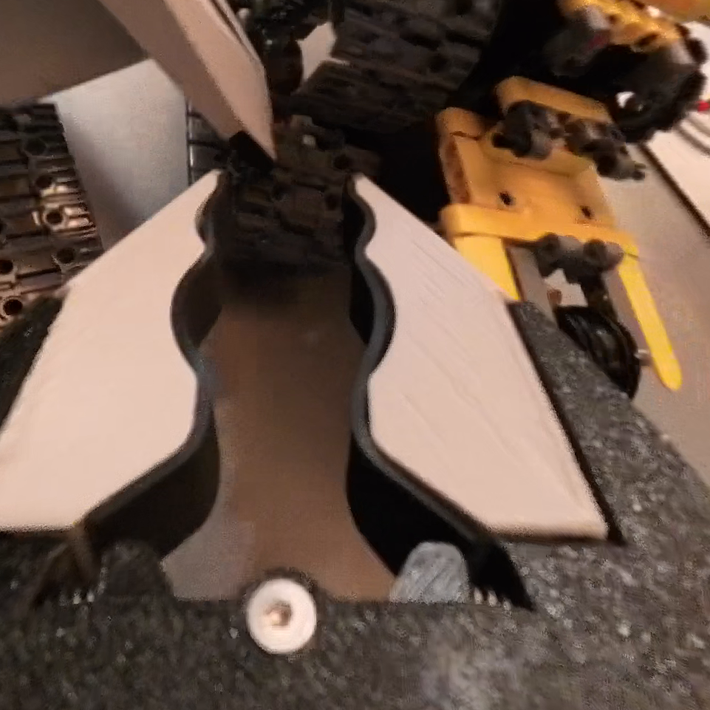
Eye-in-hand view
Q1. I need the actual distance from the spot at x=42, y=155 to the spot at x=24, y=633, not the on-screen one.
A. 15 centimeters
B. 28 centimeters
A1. A. 15 centimeters

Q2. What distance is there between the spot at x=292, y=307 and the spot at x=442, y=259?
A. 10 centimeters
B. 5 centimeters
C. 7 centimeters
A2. A. 10 centimeters

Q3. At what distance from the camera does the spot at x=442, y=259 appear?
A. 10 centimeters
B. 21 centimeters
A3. A. 10 centimeters

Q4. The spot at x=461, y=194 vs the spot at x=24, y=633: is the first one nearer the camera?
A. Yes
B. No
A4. B. No

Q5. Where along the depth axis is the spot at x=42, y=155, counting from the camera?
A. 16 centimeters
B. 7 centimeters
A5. A. 16 centimeters

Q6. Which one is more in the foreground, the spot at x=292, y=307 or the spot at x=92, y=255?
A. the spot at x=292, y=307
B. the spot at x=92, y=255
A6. B. the spot at x=92, y=255

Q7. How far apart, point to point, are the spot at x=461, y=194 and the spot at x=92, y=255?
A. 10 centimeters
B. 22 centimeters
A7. A. 10 centimeters

